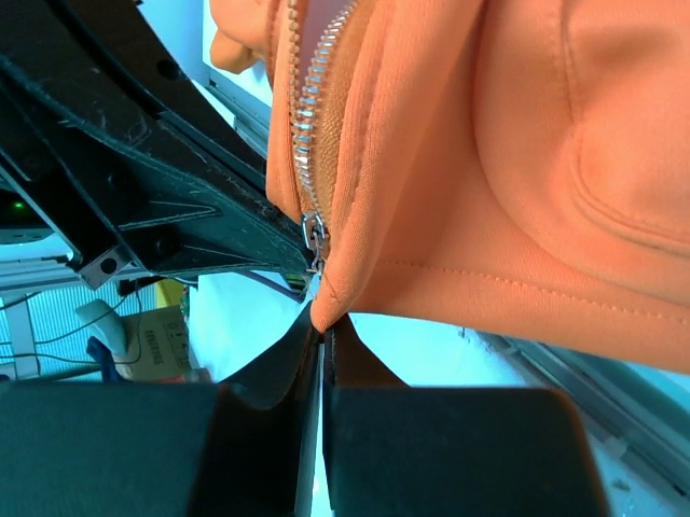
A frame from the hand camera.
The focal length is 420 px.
How far is the zipper teeth at (312,120) from where the picture was taken (centimetres)? Number only. 10.5
Can you tell me whether pixel (429,273) or pixel (603,421) is closer to the camera? pixel (429,273)
How long would a straight line from the zipper teeth at (312,120) to pixel (498,78) be (centimetres)? Number only. 5.1
Give the depth of pixel (129,92) relative to the camera. Use centimetres. Number only. 13.8
What's the depth of pixel (84,35) in this frame (centimetres)? Number only. 13.2
Range to pixel (547,158) (centimetres)? Number only. 11.2
Find the distance between pixel (498,78) and the camera. Use centimetres. Number only. 11.2
